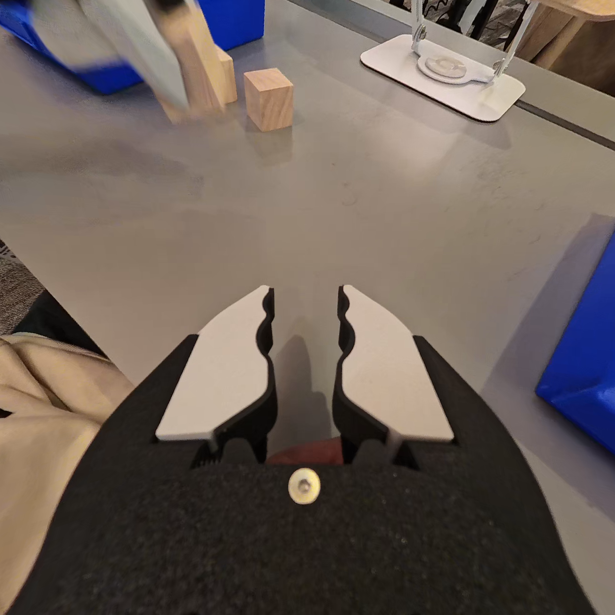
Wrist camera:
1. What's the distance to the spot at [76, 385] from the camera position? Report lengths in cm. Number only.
23.0
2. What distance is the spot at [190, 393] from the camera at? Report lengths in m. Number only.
0.071
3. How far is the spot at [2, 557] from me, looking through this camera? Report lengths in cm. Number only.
15.3
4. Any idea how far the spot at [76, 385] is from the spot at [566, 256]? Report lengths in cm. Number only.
46.9
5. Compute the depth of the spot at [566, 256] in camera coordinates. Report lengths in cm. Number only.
24.7
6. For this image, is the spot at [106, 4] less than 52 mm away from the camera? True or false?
False
